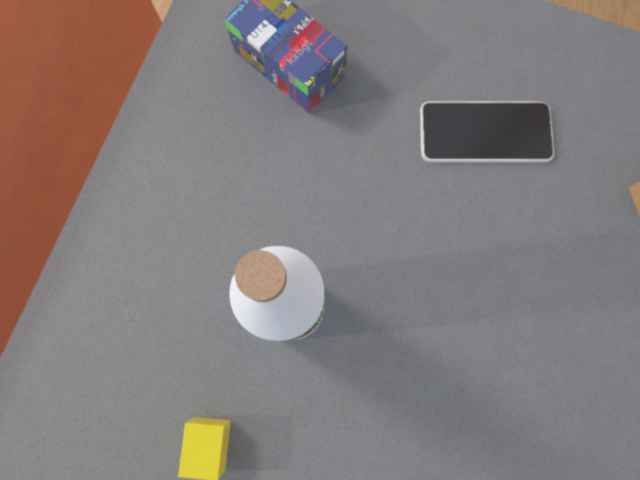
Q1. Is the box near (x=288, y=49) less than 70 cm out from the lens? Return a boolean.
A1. True

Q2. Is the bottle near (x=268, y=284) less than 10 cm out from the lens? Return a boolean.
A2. False

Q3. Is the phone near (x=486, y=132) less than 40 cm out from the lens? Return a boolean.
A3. False

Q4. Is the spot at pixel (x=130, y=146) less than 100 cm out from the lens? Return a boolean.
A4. True

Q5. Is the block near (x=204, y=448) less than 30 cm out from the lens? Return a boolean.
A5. False

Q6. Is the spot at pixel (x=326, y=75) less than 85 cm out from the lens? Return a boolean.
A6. True

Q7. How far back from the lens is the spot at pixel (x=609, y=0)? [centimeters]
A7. 141.4 cm

